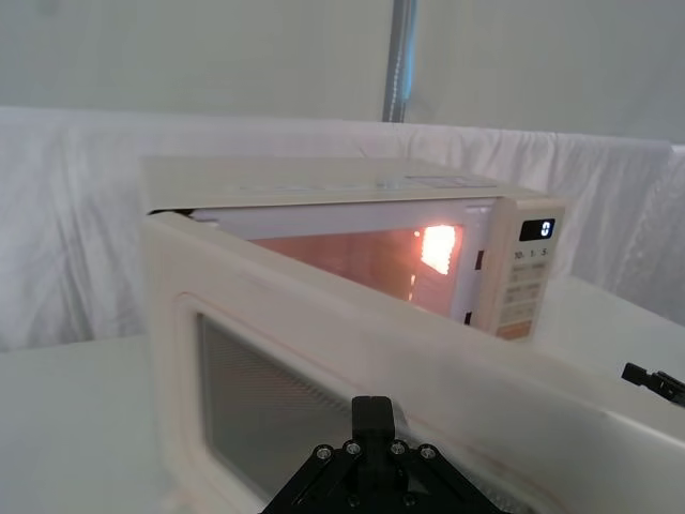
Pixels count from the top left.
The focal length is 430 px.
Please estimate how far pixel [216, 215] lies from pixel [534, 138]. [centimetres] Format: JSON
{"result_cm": 76.2}
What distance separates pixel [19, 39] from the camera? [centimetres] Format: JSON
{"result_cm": 70.1}
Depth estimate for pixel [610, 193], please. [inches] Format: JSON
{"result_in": 39.6}
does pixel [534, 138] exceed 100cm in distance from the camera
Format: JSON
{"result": false}
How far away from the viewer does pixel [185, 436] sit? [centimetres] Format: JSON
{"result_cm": 31.4}
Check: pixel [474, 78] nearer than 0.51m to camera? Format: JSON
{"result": false}
